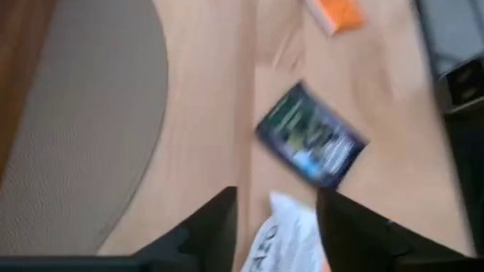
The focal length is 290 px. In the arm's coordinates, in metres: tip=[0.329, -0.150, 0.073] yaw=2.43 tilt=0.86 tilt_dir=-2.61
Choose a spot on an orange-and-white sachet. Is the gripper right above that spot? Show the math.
Orange-and-white sachet: at (282, 254)
Spot straight below the gripper: (225, 234)
Error right in the picture: about 0.035 m
Error up in the picture: about -0.010 m
Picture right, in the arm's axes = (cos(yaw), sin(yaw)) = (cos(2.43), sin(2.43)) = (-0.757, 0.653)
Picture up, in the arm's axes = (-sin(yaw), cos(yaw)) = (-0.653, -0.757)
Move = error right * picture right + error up * picture up = 0.035 * (-0.757, 0.653) + (-0.010) * (-0.653, -0.757) = (-0.020, 0.030) m
New position = tip + move = (0.329, -0.150) + (-0.020, 0.030) = (0.309, -0.120) m
Distance to move = sqrt((-0.020)^2 + 0.030^2) = 0.036 m
Lined up (within 0.02 m)? 0.036 >= 0.02, so no
